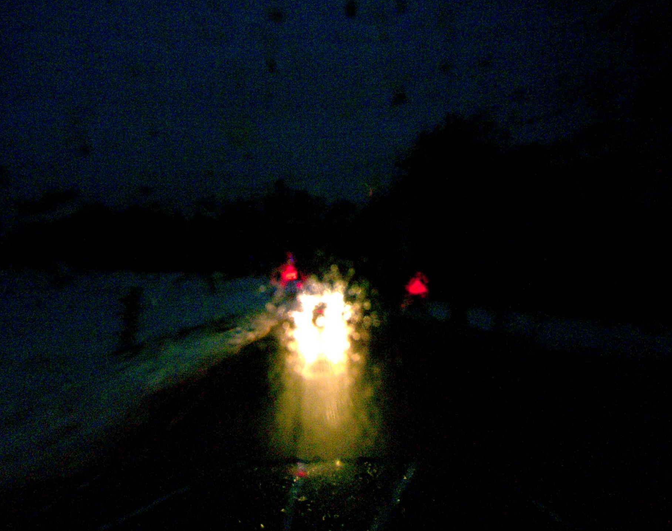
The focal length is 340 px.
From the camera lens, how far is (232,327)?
12.3 meters

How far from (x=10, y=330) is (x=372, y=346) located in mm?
10913

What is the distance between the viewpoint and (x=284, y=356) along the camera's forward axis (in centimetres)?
811

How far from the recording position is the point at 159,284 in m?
35.5

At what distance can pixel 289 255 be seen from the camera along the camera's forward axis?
32135 mm

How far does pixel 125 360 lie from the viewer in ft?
21.0

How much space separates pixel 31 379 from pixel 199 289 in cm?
2933

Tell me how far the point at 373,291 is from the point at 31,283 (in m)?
59.1

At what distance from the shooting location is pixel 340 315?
71.9ft

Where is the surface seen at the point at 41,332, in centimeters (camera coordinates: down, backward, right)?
(198, -902, -878)

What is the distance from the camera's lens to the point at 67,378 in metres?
5.28

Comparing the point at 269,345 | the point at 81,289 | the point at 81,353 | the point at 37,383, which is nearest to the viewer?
the point at 37,383

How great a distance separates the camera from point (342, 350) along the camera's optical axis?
9456 mm

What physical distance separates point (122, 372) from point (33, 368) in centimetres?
171

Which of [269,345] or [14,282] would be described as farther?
[14,282]

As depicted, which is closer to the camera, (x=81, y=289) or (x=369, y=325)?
(x=369, y=325)

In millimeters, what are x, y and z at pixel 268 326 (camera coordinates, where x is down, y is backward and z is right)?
(2579, -13875, -2915)

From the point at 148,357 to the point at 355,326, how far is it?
10.3 metres

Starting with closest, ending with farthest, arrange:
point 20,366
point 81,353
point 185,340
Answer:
1. point 20,366
2. point 81,353
3. point 185,340

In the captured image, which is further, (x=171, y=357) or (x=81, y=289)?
(x=81, y=289)

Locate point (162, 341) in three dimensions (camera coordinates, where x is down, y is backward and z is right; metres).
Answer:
(2.05, -8.59, -4.77)

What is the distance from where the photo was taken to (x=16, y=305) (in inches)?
569

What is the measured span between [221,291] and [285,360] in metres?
25.3
